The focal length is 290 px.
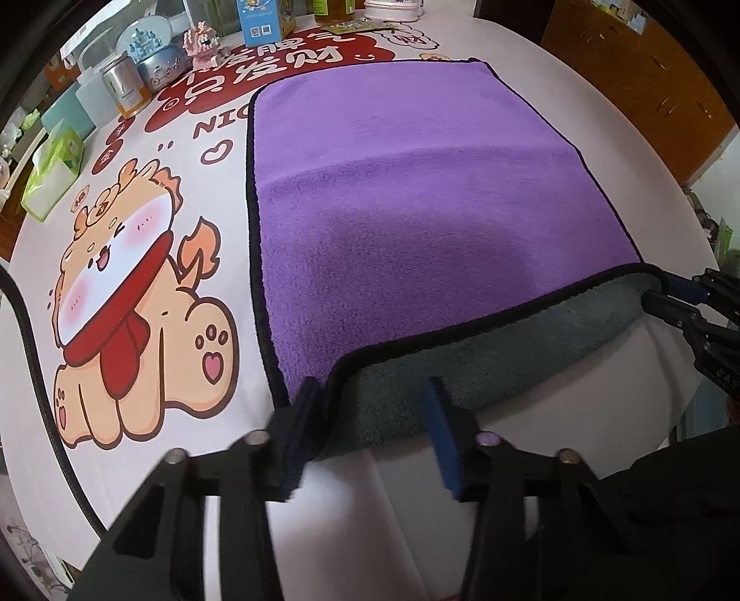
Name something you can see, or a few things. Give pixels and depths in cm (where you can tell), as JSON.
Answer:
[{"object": "pale cloth", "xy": [447, 216], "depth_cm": 15.8}, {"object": "wooden cabinet", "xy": [648, 69]}, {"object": "purple towel", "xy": [416, 194], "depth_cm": 16.3}]

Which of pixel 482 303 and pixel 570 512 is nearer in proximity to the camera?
pixel 570 512

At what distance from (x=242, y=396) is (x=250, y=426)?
0.052 ft

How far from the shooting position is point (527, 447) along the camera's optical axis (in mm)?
123

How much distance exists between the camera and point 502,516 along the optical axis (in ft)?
0.152

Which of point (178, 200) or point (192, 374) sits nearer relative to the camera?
point (192, 374)

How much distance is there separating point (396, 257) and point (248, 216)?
96 mm

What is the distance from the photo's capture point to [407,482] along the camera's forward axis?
0.119 metres

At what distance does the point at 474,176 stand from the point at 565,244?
3.10 inches

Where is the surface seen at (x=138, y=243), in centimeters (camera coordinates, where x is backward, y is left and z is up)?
(-15.9, 17.5, 5.3)

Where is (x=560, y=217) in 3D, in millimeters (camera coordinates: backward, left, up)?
(-163, -140, 69)

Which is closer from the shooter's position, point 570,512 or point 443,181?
point 570,512

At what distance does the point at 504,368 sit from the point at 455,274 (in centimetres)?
5.6

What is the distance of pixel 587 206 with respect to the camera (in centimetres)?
17.0

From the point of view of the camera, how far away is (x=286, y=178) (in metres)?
0.166

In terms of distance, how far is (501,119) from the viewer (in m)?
0.197

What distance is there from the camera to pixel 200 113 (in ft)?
0.686

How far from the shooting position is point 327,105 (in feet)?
0.638
